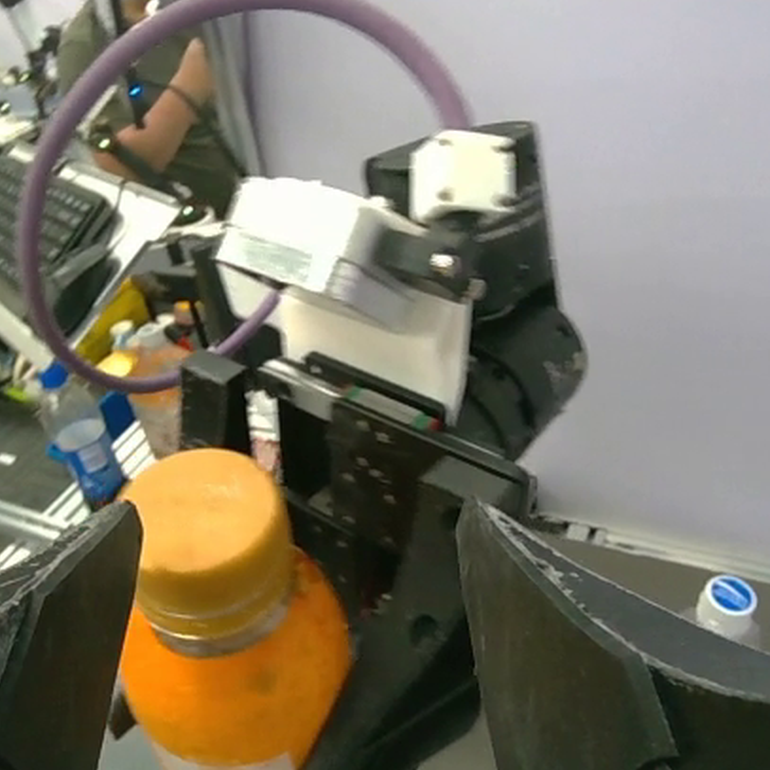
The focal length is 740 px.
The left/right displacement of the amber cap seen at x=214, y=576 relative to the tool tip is 0.018 metres to the left.
